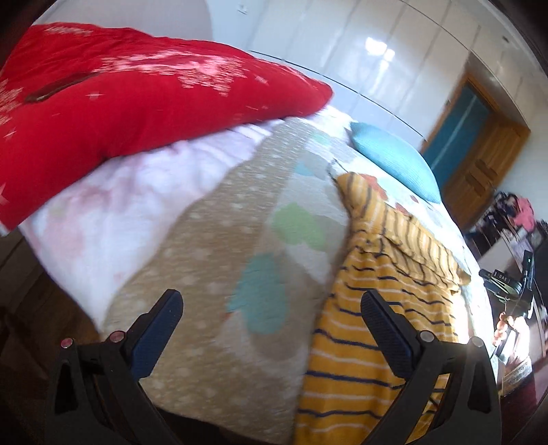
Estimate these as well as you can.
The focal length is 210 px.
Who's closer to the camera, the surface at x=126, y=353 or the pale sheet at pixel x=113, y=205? The surface at x=126, y=353
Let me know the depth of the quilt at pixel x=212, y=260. ~202 millimeters
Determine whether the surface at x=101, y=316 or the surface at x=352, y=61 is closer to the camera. The surface at x=101, y=316
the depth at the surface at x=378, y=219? ~364 millimeters
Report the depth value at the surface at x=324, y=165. ~501 millimeters
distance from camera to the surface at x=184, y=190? ~264 millimeters
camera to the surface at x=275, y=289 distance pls ~210 millimeters
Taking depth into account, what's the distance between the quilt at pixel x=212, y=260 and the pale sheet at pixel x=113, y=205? ~139 millimeters
